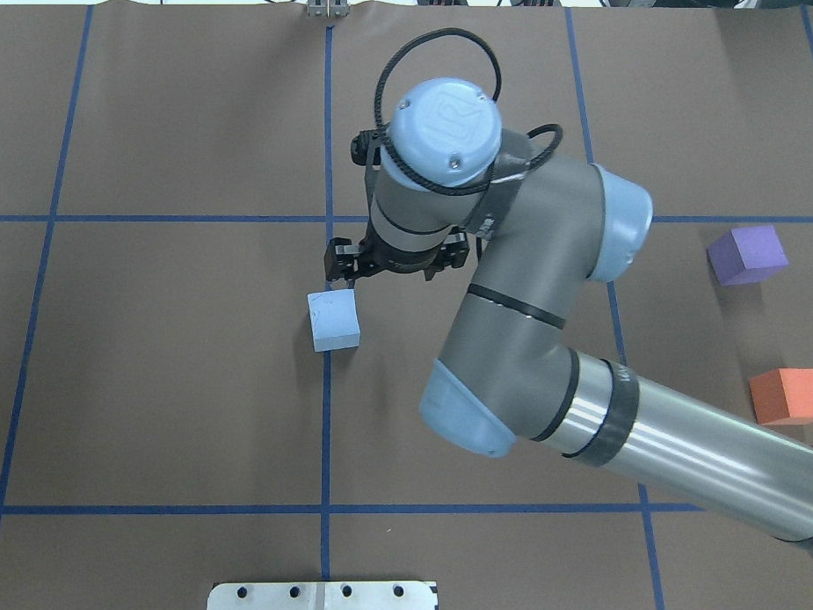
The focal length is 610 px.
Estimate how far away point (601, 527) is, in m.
0.755
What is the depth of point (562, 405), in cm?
43.0
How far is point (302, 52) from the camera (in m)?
1.014
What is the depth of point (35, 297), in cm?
85.3
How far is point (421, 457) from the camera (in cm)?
78.5
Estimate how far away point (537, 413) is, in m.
0.433
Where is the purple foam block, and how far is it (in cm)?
(744, 255), 82.2 cm
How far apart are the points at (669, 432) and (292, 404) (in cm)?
47.7
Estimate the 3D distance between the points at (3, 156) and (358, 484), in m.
0.716
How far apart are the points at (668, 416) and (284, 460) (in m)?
0.478
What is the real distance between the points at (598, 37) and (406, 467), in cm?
77.3
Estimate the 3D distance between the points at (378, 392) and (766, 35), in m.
0.892
